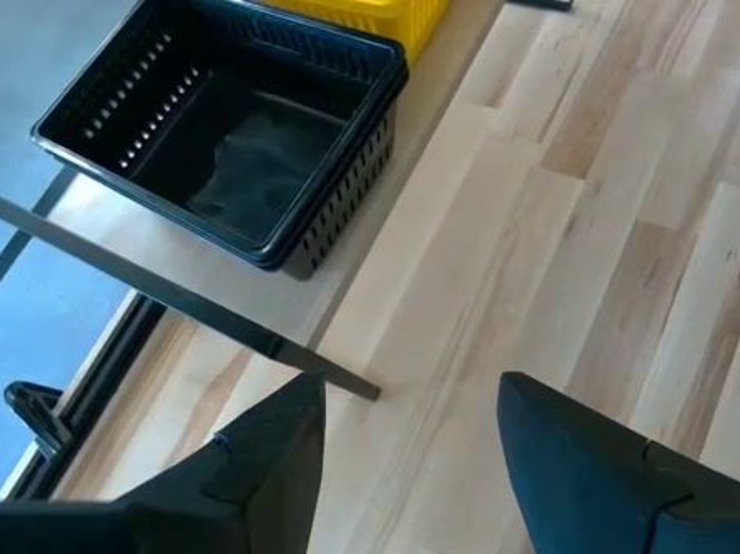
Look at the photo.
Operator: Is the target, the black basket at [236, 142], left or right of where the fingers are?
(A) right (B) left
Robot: (B) left
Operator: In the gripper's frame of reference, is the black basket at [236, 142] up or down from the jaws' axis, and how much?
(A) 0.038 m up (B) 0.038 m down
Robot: (A) 0.038 m up
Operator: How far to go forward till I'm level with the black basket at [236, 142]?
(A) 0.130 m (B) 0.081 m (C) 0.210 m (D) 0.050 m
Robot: (C) 0.210 m
